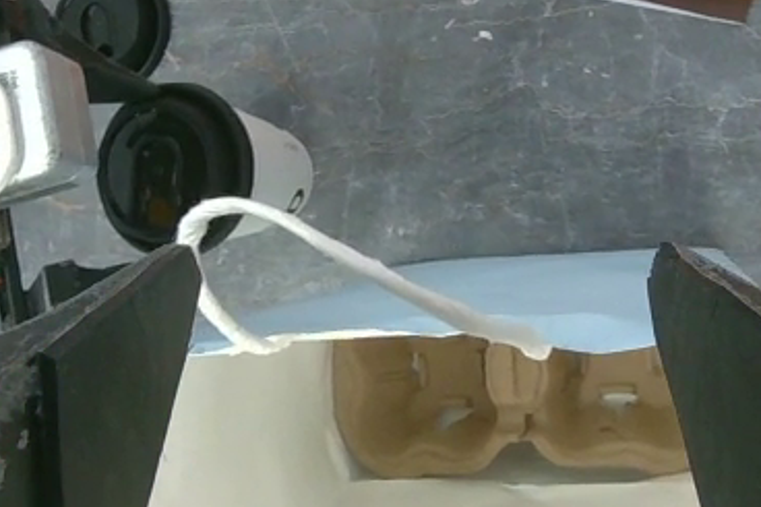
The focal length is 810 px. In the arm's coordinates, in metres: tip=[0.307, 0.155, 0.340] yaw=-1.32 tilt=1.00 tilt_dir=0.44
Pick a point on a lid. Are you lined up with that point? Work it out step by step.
Lid: at (176, 150)
Going straight down, the gripper lands at: (594, 245)
Offset right in the picture ≈ -0.189 m
Offset up in the picture ≈ 0.049 m
Picture right, in the arm's axes = (cos(yaw), sin(yaw)) = (cos(-1.32), sin(-1.32)) = (0.248, -0.969)
Picture up, in the arm's axes = (-sin(yaw), cos(yaw)) = (0.969, 0.248)
Move = offset right × picture right + offset up × picture up = -0.189 × (0.248, -0.969) + 0.049 × (0.969, 0.248) = (0.001, 0.195) m
Goal = tip + move = (0.307, 0.155) + (0.001, 0.195) = (0.308, 0.350) m
Distance to move = √(0.001² + 0.195²) = 0.195 m
Lined up (within 0.02 m)? 0.195 ≥ 0.02, so no
